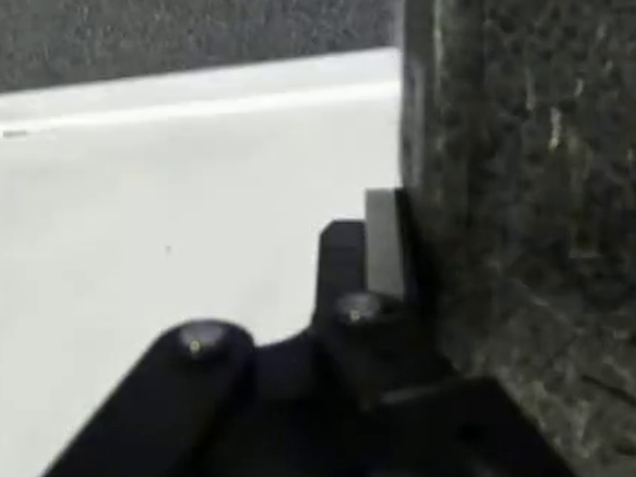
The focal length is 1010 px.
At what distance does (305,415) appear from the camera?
12.2 cm

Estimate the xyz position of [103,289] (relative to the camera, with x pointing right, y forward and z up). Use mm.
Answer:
(-77, 371, -17)

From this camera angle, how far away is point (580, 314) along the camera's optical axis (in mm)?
149

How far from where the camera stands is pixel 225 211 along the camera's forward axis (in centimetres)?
36.7

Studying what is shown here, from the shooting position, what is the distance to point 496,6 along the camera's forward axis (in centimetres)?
13.4

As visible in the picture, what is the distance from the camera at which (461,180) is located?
0.467 feet

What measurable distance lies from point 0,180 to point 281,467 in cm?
32.3

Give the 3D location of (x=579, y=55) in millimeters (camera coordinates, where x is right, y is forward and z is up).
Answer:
(36, 137, 25)

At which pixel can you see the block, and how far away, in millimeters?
(599, 164), 142 millimeters

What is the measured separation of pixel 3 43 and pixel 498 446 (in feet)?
7.085

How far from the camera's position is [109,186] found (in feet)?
1.290

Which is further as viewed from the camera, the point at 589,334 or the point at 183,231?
the point at 183,231

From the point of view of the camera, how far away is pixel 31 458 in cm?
35.0

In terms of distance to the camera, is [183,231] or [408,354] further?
[183,231]

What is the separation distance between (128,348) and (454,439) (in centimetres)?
27.0

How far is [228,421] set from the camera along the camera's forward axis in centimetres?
11.4
